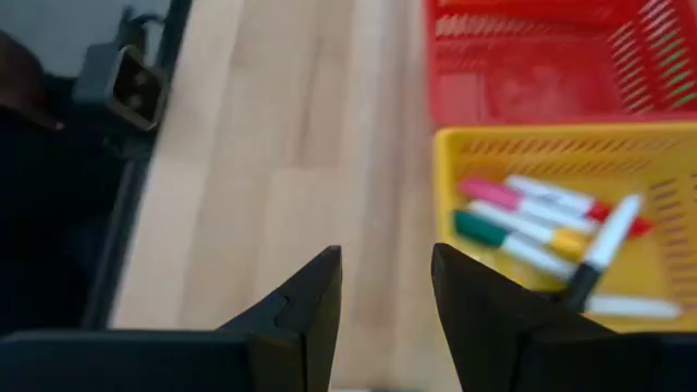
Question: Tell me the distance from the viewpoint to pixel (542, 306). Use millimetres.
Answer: around 67 mm

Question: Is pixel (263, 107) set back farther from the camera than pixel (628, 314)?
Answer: yes

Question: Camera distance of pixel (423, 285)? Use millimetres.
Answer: around 221 mm

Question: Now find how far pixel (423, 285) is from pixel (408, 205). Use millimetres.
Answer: around 52 mm

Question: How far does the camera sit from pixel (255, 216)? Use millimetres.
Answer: around 242 mm

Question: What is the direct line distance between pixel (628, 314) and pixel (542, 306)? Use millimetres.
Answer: around 187 mm

